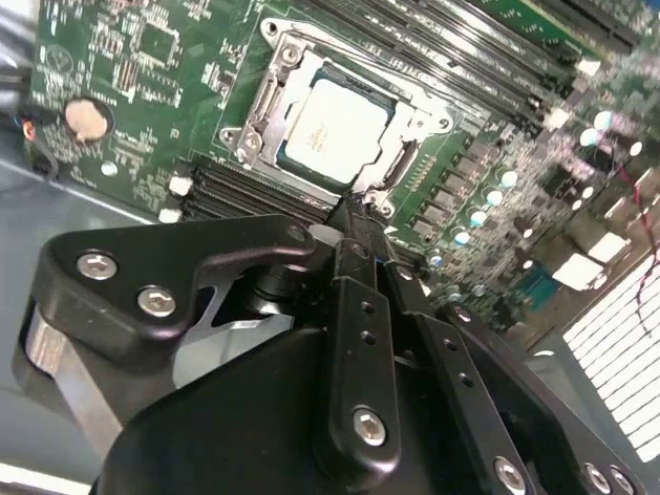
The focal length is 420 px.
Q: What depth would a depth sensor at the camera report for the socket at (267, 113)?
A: approximately 200 millimetres
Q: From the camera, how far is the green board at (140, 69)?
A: approximately 196 millimetres
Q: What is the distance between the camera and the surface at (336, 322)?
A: approximately 84 millimetres
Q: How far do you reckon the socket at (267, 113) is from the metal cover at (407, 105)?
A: approximately 67 millimetres
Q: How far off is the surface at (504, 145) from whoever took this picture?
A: approximately 214 millimetres
